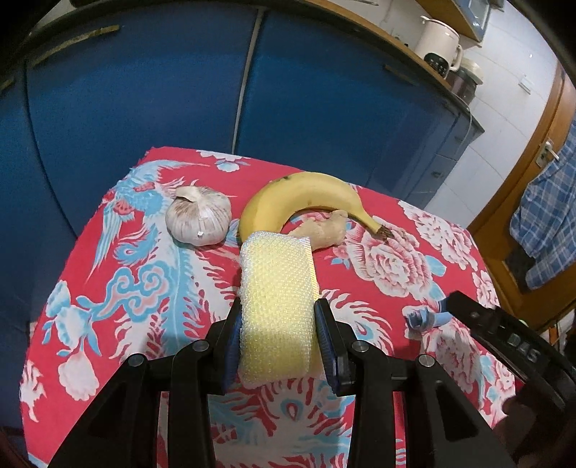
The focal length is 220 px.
How far from the camera would you say the surface at column 419, row 101 is, in m?
=> 0.455
Compared with the surface at column 250, row 408, is the surface at column 334, row 172 closer to the camera?
=> No.
Need depth of the surface at column 429, row 169 from the camera. (in m)
=> 0.817
